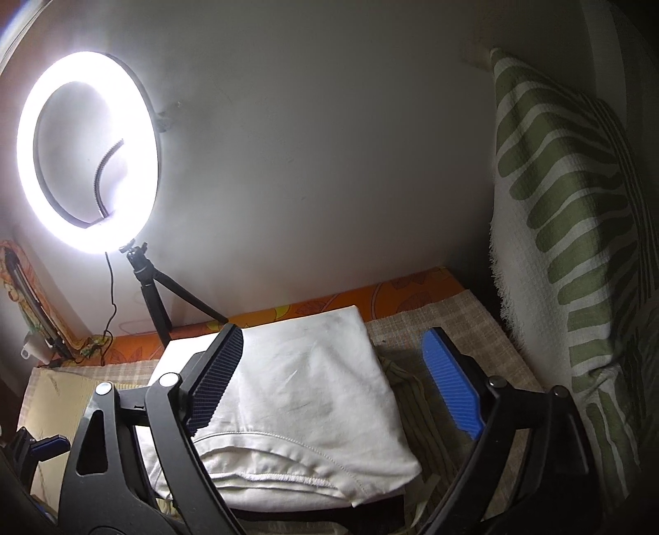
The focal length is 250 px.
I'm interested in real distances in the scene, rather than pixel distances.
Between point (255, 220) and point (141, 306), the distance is 29.1 cm.
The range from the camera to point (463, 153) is 34.1 cm.
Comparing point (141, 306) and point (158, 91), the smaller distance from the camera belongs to point (158, 91).
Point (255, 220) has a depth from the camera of 34.8 cm.
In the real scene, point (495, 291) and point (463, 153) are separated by 24.8 cm, point to point.
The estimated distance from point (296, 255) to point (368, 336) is 19.9 cm.
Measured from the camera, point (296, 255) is 39.7 cm away.
